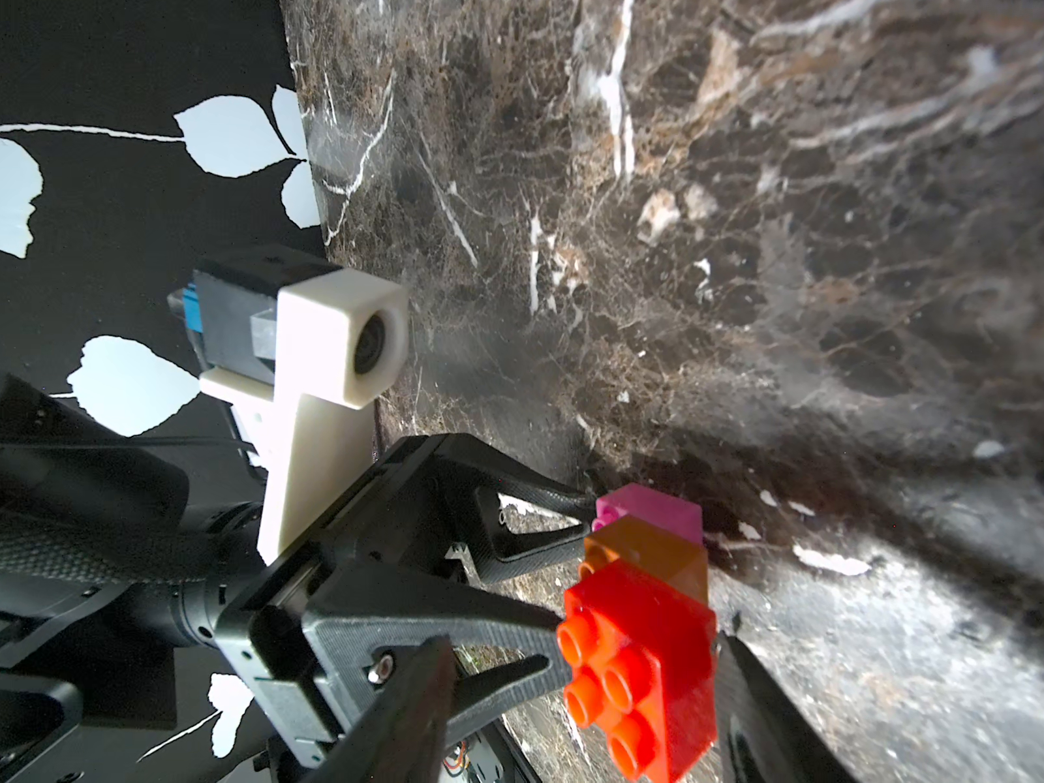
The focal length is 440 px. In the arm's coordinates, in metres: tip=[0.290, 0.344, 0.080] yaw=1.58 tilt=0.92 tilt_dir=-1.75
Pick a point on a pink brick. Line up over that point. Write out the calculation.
Pink brick: at (669, 512)
Going straight down, the gripper lands at: (621, 625)
Error right in the picture ~ -0.022 m (measured in the arm's xy plane; from this camera angle, the point appears right of the landing spot)
Error up in the picture ~ 0.002 m
Picture right, in the arm's axes = (cos(yaw), sin(yaw)) = (cos(1.58), sin(1.58)) = (-0.009, 1.000)
Picture up, in the arm's axes = (-sin(yaw), cos(yaw)) = (-1.000, -0.009)
Move = error right * picture right + error up * picture up = -0.022 * (-0.009, 1.000) + 0.002 * (-1.000, -0.009) = (-0.002, -0.022) m
New position = tip + move = (0.290, 0.344) + (-0.002, -0.022) = (0.288, 0.322) m
Distance to move = sqrt((-0.002)**2 + (-0.022)**2) = 0.022 m
Lined up before the move (within 0.02 m)? 0.022 >= 0.02, so no
